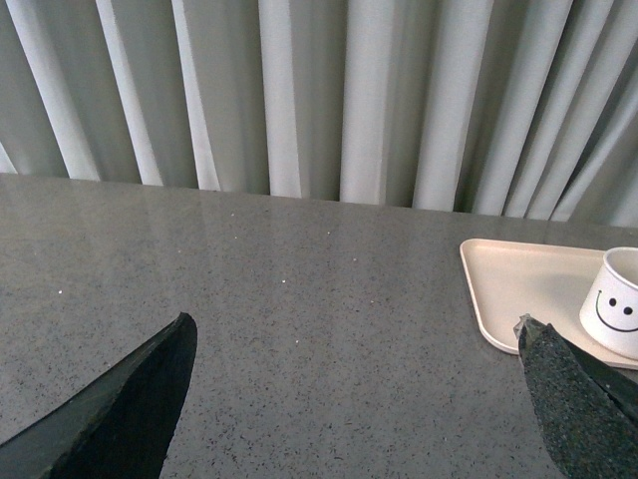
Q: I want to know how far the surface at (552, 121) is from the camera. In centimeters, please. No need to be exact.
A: 57
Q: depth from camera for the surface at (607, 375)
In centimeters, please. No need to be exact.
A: 8
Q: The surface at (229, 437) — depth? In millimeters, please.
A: 322
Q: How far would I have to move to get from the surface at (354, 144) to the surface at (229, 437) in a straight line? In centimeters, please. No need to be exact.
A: 48
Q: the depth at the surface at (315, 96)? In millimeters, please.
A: 635
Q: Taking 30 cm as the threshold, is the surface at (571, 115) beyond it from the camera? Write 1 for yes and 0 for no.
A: 1
